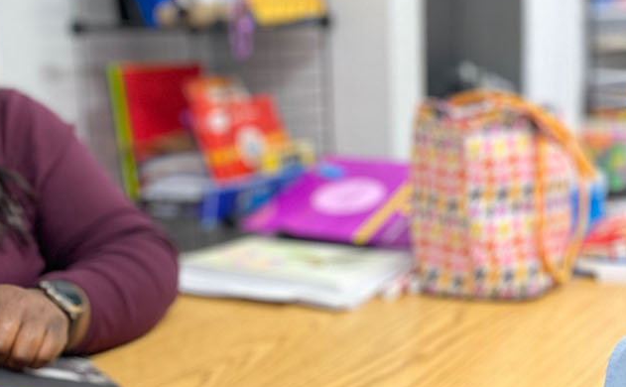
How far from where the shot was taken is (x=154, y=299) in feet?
4.04

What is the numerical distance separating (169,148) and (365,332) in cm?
119

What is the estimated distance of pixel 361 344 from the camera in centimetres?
118

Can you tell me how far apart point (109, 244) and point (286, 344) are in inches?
10.8

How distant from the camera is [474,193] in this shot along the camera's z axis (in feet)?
4.46

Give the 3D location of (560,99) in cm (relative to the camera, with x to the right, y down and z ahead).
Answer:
(94, -35, 368)

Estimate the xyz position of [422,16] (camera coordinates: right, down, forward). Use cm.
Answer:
(28, -45, 252)

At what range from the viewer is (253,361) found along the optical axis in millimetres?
1130

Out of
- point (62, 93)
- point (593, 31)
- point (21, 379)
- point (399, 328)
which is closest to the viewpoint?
point (21, 379)

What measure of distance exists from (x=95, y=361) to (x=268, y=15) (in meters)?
1.21

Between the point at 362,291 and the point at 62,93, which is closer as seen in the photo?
the point at 362,291

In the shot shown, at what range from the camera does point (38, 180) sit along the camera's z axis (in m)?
1.30

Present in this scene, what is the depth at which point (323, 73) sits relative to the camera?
250cm

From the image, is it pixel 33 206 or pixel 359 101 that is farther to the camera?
pixel 359 101

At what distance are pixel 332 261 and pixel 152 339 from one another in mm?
370

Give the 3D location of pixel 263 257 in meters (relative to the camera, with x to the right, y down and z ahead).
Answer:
(-0.08, 0.10, 1.54)

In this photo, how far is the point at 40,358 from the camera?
982 mm

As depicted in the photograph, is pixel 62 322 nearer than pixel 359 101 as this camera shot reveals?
Yes

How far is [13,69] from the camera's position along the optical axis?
2.16m

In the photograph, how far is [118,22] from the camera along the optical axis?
2.29 m

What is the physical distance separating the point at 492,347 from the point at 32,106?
2.39 feet

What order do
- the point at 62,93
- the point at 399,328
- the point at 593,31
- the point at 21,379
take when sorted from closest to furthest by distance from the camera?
the point at 21,379 < the point at 399,328 < the point at 62,93 < the point at 593,31

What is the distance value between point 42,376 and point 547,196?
78cm
